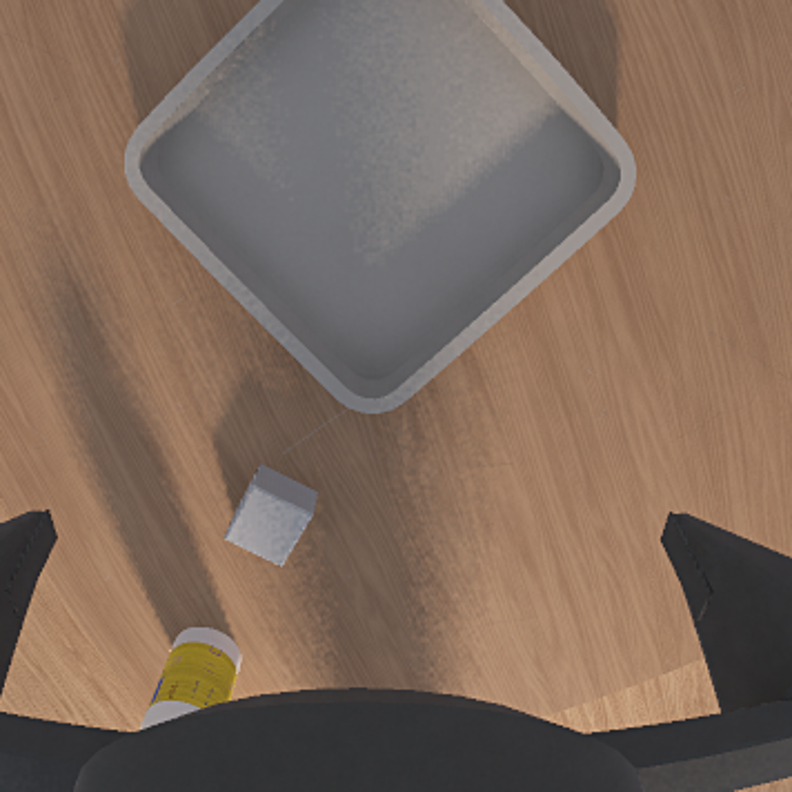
| the bottle at [194, 675] left-right offset from the gripper axis | Left by 0.10m. |
| Gripper-view vertical move to the bottle at [194, 675] | Down. |
| the spot at [101, 101] in-plane end effector correction | Left by 0.13m, up by 0.04m. |
